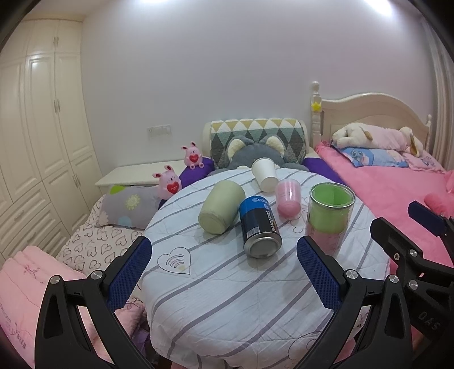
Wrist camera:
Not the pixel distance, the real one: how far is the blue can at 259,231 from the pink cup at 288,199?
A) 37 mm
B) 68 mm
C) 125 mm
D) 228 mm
C) 125 mm
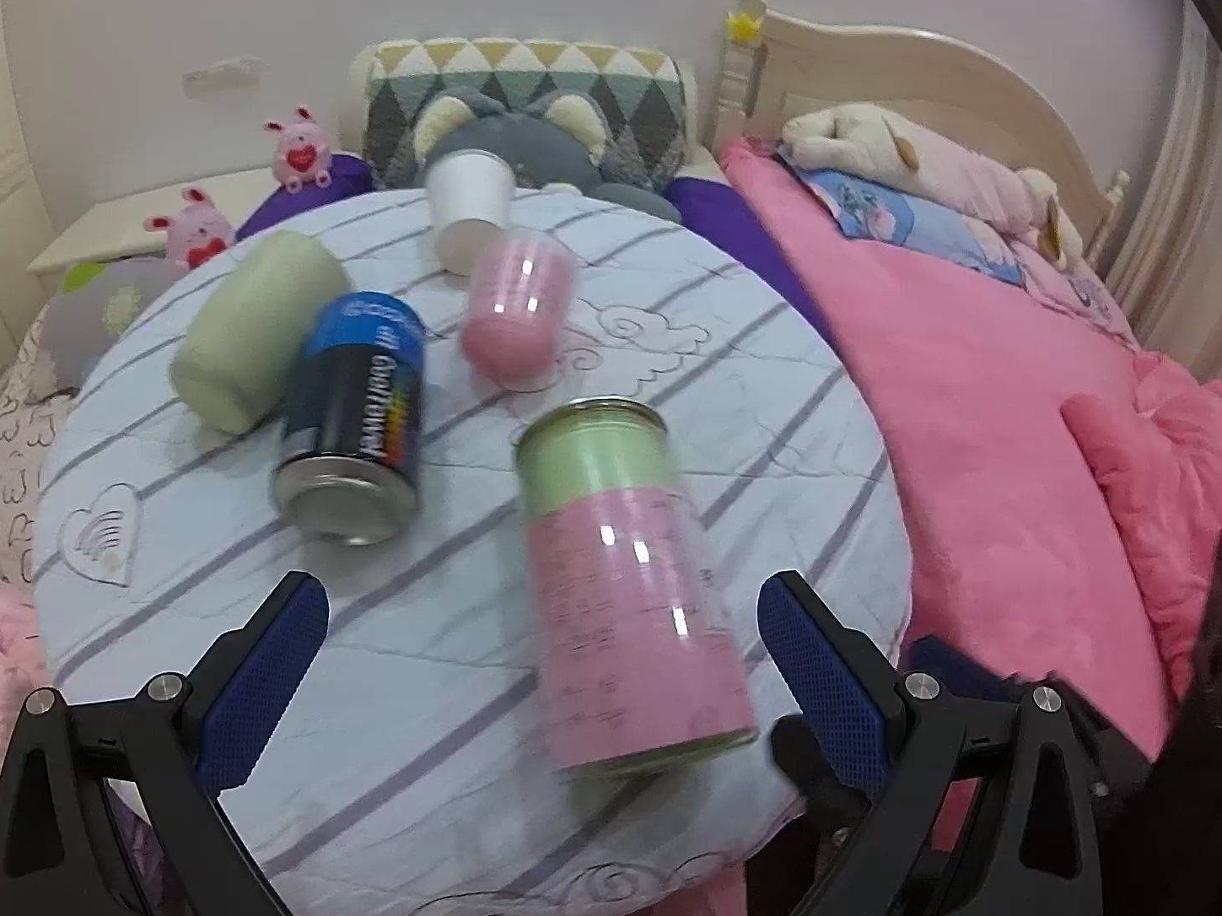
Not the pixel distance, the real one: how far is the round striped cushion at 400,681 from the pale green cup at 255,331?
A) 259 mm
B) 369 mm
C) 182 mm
C) 182 mm
